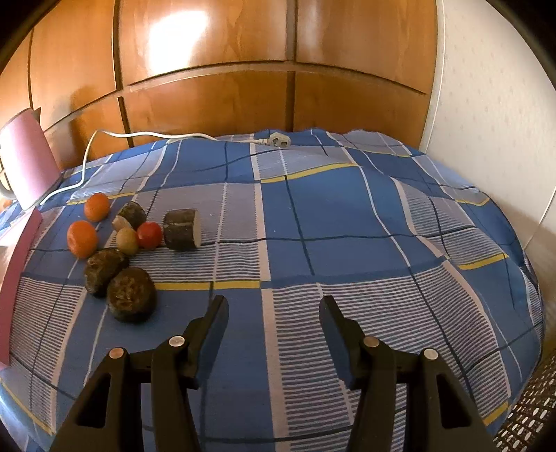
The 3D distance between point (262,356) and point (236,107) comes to 446 mm.
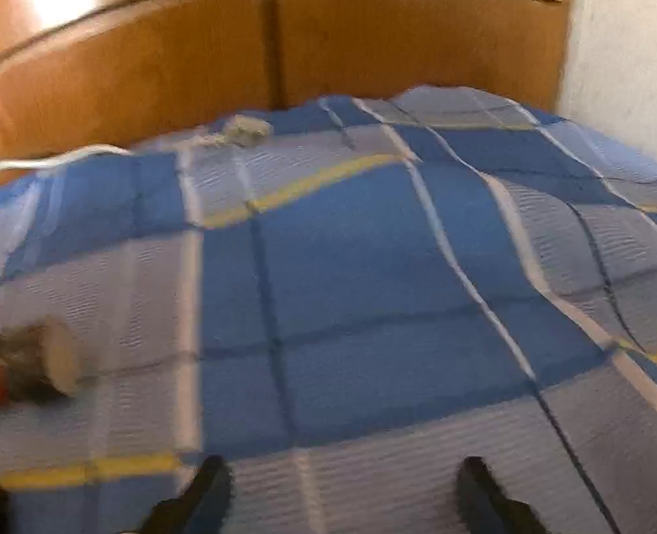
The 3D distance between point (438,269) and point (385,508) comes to 120 mm.
